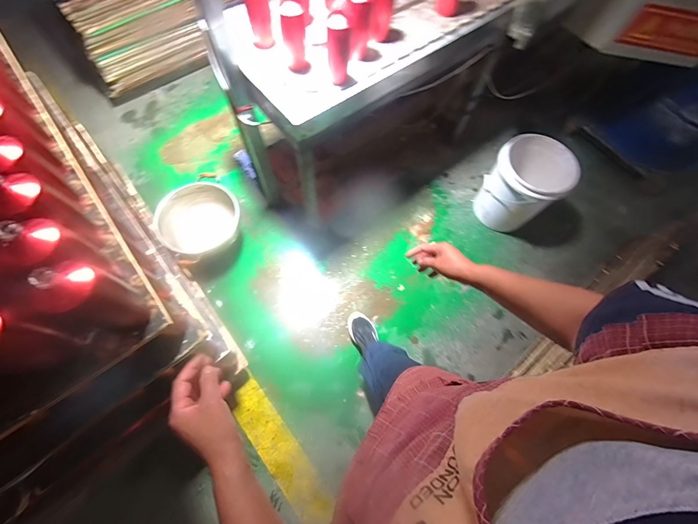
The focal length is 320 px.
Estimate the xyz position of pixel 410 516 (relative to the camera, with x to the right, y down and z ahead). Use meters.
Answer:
(0.048, 0.199, 0.250)

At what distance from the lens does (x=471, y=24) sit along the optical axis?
3.890 feet

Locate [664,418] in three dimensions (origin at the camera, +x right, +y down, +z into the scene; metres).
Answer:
(0.186, 0.092, 0.188)

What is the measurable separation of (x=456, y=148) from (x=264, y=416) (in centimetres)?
163.7

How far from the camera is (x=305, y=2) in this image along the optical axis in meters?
1.010

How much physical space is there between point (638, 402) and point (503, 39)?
5.265ft

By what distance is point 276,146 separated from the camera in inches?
53.47

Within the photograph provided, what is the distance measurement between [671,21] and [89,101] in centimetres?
280.9

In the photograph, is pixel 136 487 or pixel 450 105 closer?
pixel 136 487

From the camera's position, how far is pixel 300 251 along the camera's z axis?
151.6cm

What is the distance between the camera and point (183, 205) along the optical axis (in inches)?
54.75

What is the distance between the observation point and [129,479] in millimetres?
1089

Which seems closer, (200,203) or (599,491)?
(599,491)

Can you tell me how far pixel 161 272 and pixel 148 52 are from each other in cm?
140.9

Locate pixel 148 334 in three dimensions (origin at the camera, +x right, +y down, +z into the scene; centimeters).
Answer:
(-37.9, 13.8, 60.4)

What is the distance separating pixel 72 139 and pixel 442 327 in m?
1.496

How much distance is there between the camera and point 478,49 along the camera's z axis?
55.12 inches

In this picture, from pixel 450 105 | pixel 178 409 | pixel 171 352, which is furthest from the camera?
pixel 450 105

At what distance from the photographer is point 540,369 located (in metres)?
1.094

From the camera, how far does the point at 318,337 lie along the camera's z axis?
1.358 m

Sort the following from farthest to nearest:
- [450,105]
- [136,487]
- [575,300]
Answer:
[450,105] → [136,487] → [575,300]

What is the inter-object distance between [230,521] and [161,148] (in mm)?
1787

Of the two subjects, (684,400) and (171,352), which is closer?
(684,400)
